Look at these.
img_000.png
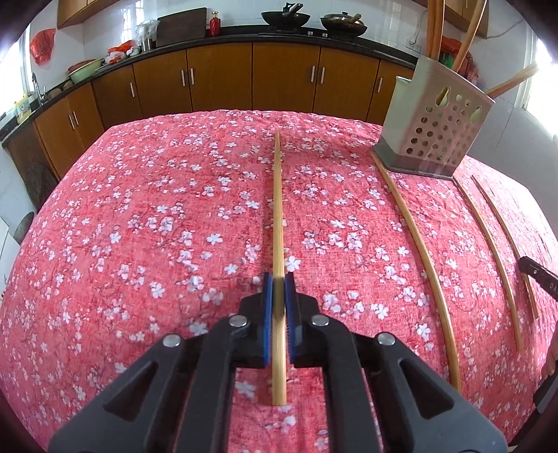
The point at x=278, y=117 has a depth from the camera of 27.8 cm.
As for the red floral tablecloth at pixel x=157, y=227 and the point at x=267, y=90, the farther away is the point at x=267, y=90.
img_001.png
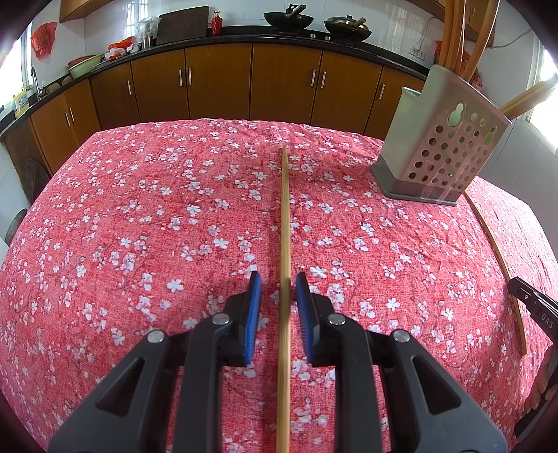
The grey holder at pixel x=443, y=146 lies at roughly 14.6 cm from the camera.
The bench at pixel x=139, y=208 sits 15.7 cm from the camera.
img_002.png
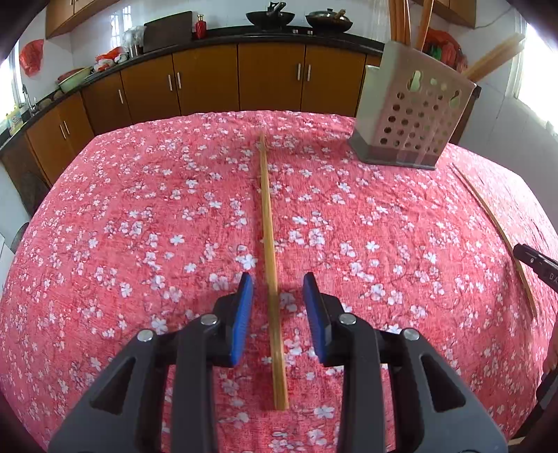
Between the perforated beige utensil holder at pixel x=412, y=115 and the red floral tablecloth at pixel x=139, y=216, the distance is 28.4 cm.
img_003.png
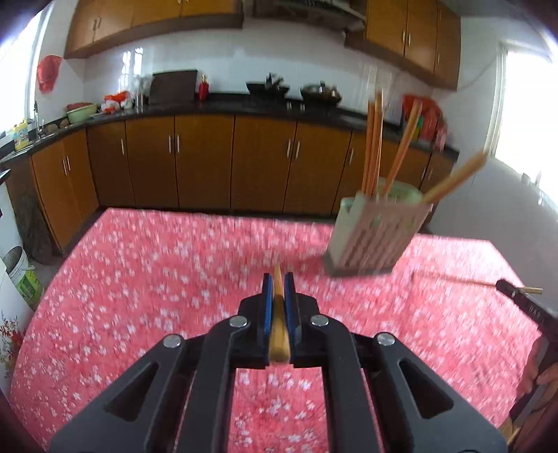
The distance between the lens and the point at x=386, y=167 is 141.8 cm.
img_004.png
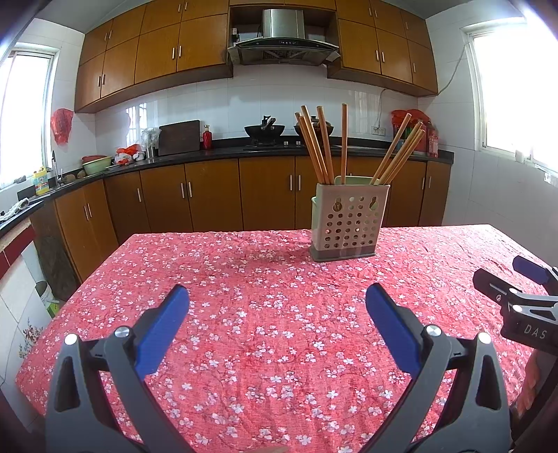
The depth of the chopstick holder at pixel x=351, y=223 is 35.6 cm.
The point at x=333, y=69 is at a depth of 147.0 cm.
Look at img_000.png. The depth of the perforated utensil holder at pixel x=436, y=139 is 18.3 cm.
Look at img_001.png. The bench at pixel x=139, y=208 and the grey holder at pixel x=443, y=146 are 28.2 cm apart.
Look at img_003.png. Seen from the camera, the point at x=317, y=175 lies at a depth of 142.3 cm.
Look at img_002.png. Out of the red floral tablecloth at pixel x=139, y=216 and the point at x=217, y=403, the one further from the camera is the red floral tablecloth at pixel x=139, y=216.
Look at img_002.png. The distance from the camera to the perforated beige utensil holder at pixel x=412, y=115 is 17.1 cm.
